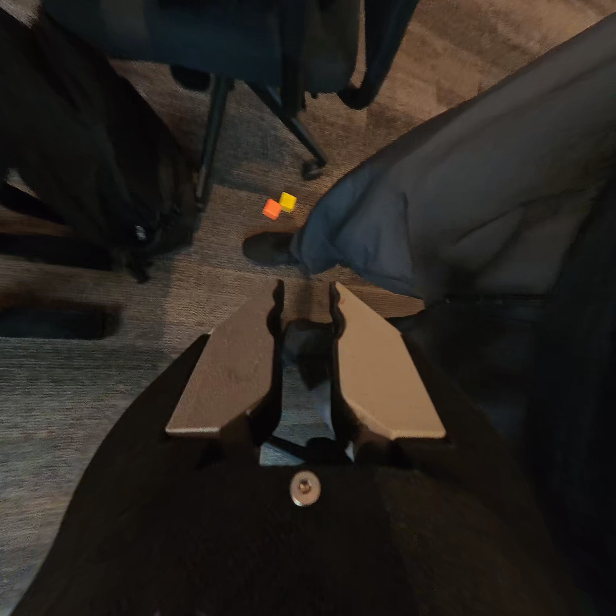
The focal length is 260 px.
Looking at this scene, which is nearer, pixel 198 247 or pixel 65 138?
pixel 65 138

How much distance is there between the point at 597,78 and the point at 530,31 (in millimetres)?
1723

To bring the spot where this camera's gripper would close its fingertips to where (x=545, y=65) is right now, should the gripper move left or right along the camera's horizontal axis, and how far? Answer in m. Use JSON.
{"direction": "right", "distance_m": 0.158}

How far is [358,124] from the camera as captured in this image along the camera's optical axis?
923mm

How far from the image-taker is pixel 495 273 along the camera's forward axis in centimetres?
17.8

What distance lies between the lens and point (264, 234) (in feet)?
2.67

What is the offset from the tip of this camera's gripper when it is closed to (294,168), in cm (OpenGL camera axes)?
(-4.4, 44.9, -70.5)

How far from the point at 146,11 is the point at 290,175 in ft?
1.83

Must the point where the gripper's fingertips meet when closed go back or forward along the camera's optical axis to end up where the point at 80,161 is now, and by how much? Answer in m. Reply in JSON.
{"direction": "forward", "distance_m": 0.193}

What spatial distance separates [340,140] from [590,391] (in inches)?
39.61

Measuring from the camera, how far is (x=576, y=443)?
0.377ft

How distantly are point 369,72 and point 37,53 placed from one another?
45.9cm

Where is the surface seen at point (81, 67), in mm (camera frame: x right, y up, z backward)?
(-287, 304, -327)

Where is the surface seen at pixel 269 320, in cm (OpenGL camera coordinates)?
(-1.5, -0.5, -10.3)

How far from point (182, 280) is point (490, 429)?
82.1 centimetres

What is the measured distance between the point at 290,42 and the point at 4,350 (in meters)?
0.90

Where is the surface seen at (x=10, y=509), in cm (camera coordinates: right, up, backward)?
(-74.8, -50.8, -65.0)

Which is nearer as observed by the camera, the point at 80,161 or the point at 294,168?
the point at 80,161

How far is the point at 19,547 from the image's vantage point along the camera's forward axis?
2.159 ft

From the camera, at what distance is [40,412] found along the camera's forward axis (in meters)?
0.66

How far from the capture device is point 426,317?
23.9cm

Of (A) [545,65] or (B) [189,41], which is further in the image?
(B) [189,41]

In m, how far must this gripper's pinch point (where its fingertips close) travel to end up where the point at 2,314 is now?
0.86

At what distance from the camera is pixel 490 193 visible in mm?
188

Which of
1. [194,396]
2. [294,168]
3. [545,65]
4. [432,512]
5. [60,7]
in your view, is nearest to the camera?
[432,512]

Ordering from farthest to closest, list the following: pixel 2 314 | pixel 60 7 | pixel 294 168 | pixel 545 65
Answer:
pixel 294 168 > pixel 2 314 > pixel 60 7 > pixel 545 65

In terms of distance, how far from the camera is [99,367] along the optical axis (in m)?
0.70
